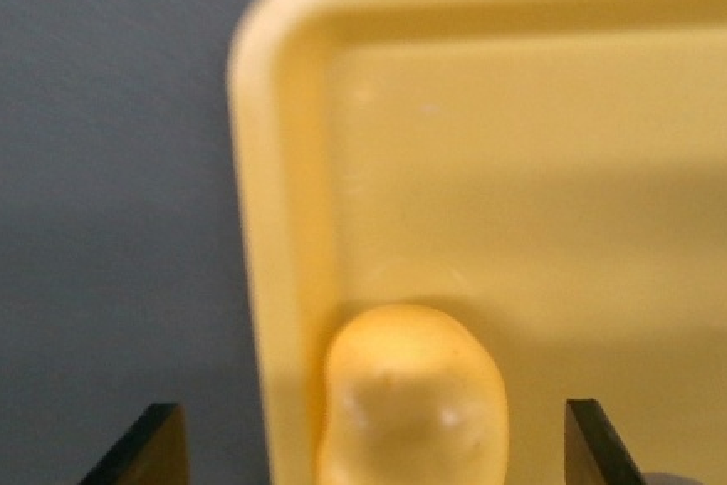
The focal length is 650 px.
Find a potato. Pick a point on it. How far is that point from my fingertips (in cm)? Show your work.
Where the fingertips would meet: pixel (377, 444), depth ≈ 16.4 cm
Potato: pixel (413, 437), depth ≈ 20.0 cm
Ahead = object depth − fingertip depth = 20.0 − 16.4 = 3.6 cm
Right of the fingertips ≈ 0.9 cm
Down from the fingertips ≈ 1.1 cm
Straight-line distance = √(ahead² + right² + down²) = √(3.6² + 0.9² + 1.1²) = 3.9 cm
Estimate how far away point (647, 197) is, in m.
0.232
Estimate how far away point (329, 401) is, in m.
0.213
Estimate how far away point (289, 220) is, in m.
0.213
